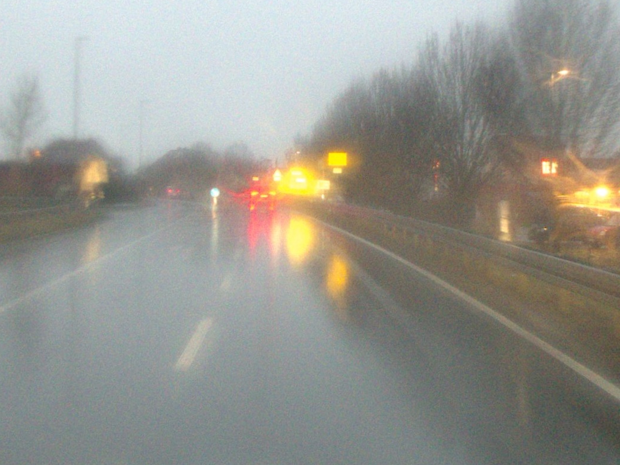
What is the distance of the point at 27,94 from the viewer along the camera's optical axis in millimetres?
45336

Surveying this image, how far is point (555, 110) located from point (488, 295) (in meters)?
10.5

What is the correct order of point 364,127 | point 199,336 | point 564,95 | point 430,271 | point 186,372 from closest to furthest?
point 186,372
point 199,336
point 430,271
point 564,95
point 364,127

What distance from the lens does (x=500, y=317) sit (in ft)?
37.6

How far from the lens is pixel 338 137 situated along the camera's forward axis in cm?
4831

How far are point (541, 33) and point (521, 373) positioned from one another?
398 inches

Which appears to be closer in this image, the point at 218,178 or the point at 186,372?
the point at 186,372

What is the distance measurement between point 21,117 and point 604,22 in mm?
30860

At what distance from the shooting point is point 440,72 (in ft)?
107

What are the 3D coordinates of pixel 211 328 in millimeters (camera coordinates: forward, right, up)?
(10197, -1044, -963)

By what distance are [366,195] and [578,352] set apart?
129 feet

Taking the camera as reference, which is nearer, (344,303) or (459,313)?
(459,313)

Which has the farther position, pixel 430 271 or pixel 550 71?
pixel 550 71

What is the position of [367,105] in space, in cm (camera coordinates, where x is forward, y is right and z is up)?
(4404, 267, 558)

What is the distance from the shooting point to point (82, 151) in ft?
231

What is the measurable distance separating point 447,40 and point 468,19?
102 centimetres

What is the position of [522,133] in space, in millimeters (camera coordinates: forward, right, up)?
(22180, 4904, 2178)

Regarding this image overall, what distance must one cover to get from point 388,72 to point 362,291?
35.0 ft

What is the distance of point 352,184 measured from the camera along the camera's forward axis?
159ft

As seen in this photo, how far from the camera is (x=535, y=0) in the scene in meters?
21.8

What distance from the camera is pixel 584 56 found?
21123 mm

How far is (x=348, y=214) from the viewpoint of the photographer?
1909 inches

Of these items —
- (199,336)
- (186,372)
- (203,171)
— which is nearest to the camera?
(186,372)
